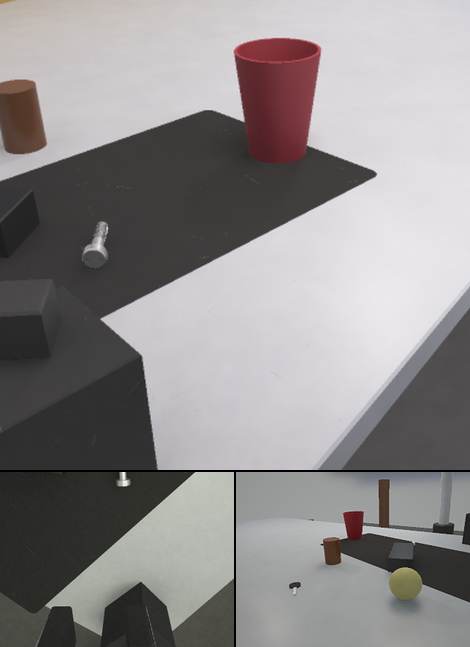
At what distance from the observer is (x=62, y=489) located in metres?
0.342

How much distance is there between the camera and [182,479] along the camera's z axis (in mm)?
329

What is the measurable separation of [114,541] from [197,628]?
4.713ft

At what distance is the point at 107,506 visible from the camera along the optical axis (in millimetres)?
351

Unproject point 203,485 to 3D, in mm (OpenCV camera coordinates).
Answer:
(119, -101, 333)

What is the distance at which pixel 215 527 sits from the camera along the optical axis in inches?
14.20

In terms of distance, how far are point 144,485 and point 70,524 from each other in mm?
121

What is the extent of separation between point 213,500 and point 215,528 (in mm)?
44

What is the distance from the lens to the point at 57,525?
1.205 ft

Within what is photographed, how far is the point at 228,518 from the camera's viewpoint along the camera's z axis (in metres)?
0.354

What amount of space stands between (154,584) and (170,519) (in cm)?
11.6

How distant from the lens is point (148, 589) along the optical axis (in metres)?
0.414

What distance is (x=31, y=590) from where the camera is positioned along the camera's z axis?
42.5 centimetres

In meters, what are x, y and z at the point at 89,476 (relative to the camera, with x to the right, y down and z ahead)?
(-0.037, -0.112, 0.333)

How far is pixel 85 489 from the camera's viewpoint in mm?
341

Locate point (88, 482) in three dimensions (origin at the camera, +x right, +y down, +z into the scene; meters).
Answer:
(-0.038, -0.104, 0.336)
